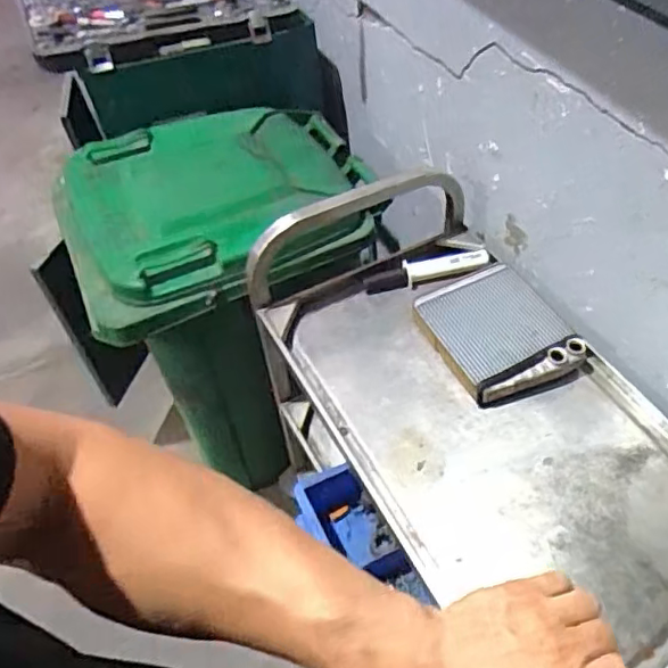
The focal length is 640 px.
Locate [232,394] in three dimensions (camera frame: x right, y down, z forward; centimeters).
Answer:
(-17.7, 10.6, 125.9)

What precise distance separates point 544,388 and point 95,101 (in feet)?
4.341

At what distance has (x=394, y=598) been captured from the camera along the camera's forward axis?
1.256ft

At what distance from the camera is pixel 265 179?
48.32 inches

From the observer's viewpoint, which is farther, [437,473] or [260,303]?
[260,303]

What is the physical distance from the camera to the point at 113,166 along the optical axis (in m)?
1.306

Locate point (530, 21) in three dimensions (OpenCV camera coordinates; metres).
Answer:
(0.282, -0.451, 0.843)

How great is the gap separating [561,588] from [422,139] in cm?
100.4

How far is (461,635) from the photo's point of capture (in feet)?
1.222

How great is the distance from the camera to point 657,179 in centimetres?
73.1

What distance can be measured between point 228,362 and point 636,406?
27.76 inches

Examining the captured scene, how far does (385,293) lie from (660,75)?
55.9 cm

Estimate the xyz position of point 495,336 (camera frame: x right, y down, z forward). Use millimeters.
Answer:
(257, 2, 976)

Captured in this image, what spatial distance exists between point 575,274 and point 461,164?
31.6 cm

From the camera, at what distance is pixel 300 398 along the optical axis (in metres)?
1.240

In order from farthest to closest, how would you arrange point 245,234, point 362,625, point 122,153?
point 122,153, point 245,234, point 362,625

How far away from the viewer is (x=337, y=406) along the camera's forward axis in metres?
0.956

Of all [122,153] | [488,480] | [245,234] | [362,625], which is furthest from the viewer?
[122,153]

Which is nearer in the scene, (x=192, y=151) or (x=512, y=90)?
(x=512, y=90)

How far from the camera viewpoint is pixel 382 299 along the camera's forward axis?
1.081m

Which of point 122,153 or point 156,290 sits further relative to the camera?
point 122,153

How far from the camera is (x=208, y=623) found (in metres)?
0.379

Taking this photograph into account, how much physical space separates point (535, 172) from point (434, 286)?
0.257 metres
